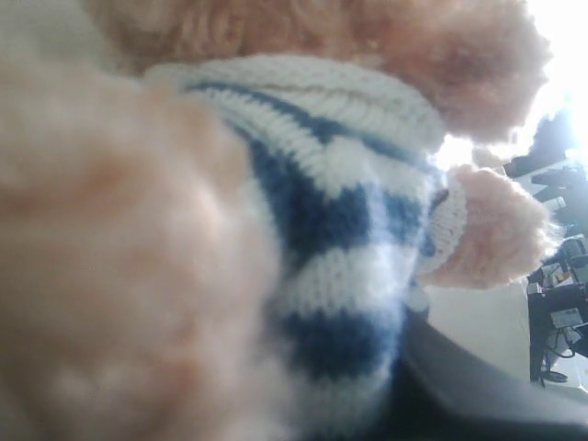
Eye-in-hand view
Find the distance between the spot at (333, 394) and the spot at (554, 267). Answer in cm. Roughly is fine. 185cm.
please estimate depth for the spot at (554, 267)
Answer in cm. Roughly is fine. 165cm.
Estimate how far from the lens the spot at (333, 394) is. Answer in cm. Roughly is fine. 7cm.
So which is further, the spot at (529, 308) or the spot at (491, 329)? The spot at (529, 308).
Compared with the spot at (504, 298), is the spot at (465, 298) farther from the camera? True or false? False.
From this vantage point, how far off is the spot at (564, 299) (cm)? Roughly is fine. 114cm.
I'm wondering how far the spot at (504, 298) is from the spot at (465, 298). Answer in cm. Roughly is fine. 30cm.
Taking depth into account, what's the distance between the spot at (564, 299) and the spot at (491, 329) (cm)? Roughly is fine. 66cm.
